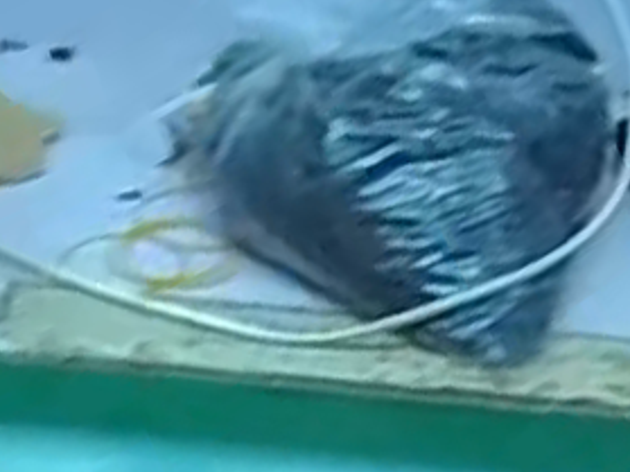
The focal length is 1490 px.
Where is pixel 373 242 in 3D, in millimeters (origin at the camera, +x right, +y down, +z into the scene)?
(26, 3, 649)

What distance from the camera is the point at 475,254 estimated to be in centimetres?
64.8

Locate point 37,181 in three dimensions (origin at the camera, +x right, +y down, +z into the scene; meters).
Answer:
(-0.141, -0.027, 0.757)

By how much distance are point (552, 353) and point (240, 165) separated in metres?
0.169

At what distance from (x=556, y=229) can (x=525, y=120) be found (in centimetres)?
5.1

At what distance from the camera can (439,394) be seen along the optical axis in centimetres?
61.8

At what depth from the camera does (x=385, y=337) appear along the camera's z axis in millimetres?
645

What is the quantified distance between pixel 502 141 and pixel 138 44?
0.955ft

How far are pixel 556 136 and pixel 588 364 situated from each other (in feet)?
0.354

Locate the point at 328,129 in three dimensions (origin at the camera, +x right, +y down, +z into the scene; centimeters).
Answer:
(0.6, -4.7, 66.1)

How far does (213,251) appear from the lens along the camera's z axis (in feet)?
2.295

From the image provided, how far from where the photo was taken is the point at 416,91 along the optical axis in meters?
0.662

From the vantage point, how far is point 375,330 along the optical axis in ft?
2.129

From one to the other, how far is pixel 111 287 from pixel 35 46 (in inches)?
10.24

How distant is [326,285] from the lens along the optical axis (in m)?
0.665

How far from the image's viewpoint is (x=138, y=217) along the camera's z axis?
0.740 m

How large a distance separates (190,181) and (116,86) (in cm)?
14.4

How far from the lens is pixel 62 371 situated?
63.5 cm
